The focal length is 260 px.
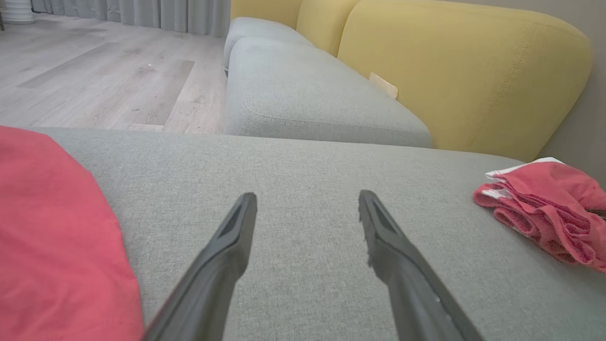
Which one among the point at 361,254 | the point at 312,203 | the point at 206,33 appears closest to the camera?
the point at 361,254

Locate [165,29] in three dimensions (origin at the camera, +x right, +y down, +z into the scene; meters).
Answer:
(-1.604, -1.646, 3.076)

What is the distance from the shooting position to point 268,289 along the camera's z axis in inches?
7.58

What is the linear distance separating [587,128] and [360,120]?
0.620 m

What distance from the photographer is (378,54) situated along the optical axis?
1.141 m

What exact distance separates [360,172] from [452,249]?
0.144 meters

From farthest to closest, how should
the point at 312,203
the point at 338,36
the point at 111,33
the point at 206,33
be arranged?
the point at 206,33, the point at 111,33, the point at 338,36, the point at 312,203

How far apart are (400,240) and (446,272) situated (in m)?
0.204

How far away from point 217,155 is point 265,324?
0.735 ft

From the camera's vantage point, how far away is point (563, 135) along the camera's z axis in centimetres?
71.7

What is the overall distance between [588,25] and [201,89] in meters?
1.698

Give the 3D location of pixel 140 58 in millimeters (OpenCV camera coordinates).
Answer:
(-1187, -826, 1932)

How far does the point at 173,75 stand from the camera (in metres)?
1.730

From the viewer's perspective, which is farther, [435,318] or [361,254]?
[361,254]

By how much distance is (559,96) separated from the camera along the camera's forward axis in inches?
25.52

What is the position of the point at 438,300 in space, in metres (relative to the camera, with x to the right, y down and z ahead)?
(0.032, 0.030, 0.059)

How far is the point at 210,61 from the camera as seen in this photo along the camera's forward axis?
7.284 feet

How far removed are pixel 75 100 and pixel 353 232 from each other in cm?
148.5

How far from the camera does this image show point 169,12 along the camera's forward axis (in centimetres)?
301.0

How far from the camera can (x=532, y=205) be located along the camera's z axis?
0.957 ft

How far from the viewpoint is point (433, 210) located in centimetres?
31.1

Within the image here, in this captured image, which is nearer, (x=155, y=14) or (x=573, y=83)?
(x=573, y=83)

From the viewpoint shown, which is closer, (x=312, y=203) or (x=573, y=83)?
(x=312, y=203)
